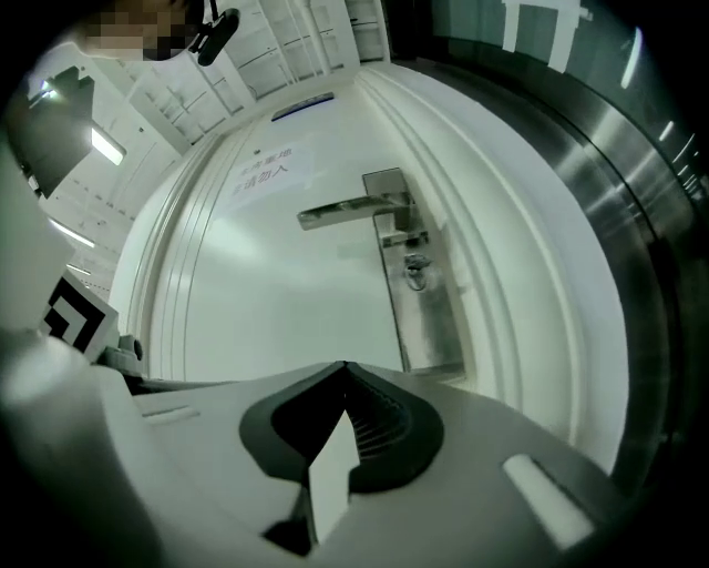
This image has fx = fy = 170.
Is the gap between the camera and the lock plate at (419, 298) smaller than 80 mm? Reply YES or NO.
NO

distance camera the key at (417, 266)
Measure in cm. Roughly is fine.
~19 cm

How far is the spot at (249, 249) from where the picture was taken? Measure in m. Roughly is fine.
~0.28 m

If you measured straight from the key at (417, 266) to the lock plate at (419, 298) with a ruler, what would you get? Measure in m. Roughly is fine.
~0.04 m

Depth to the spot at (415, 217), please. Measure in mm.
~206 mm

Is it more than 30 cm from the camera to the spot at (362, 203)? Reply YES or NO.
NO

